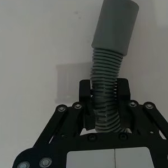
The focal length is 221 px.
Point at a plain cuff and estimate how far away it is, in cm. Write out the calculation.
Position in the image: (116, 22)
Endpoints: (98, 20), (133, 29)
Size in the image = √((133 − 98)² + (29 − 20)²) = 36 px
True size ≈ 2.7 cm
Distance from the camera = focal length × true size / size in the image = 221 × 2.7 / 36 = 16.6 cm
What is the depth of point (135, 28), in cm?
15.7
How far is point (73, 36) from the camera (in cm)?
16.1
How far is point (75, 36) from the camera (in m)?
0.161
